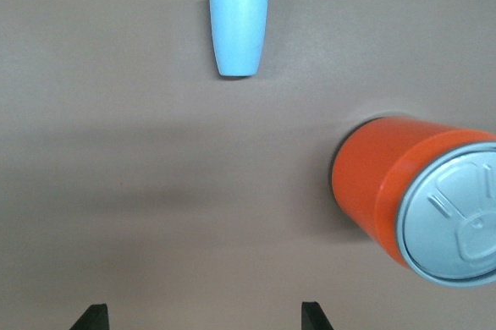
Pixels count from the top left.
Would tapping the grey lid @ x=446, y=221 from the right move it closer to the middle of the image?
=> yes
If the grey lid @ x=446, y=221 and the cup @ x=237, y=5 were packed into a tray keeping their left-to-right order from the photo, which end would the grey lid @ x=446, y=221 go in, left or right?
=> right
